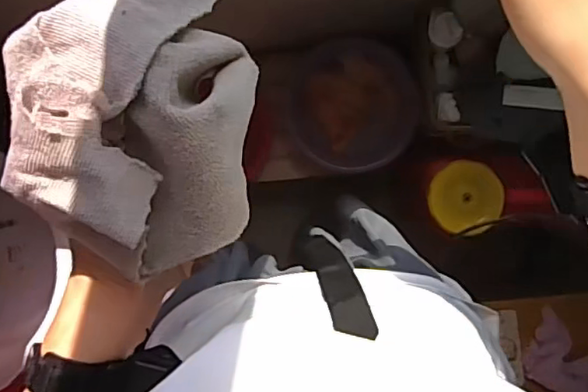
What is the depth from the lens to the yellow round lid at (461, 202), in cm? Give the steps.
Opposite edges: (425, 197), (505, 197)
Physical span across the line of sight ≈ 13.3 cm
Span in the image = 505 - 425 = 80 px
Focal length ≈ 570 px
Distance from the camera = focal length · physical span / span in the image = 570 · 13.3 / 80 = 94.8 cm
